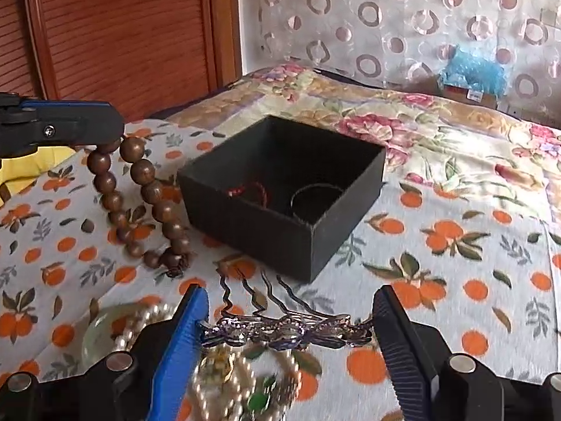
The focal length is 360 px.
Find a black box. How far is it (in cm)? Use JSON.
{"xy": [274, 157], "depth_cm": 36.4}
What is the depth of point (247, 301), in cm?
24.5
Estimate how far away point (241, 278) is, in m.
0.262
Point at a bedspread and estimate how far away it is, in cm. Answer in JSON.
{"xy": [502, 160], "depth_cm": 94.2}
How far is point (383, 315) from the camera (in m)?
0.103
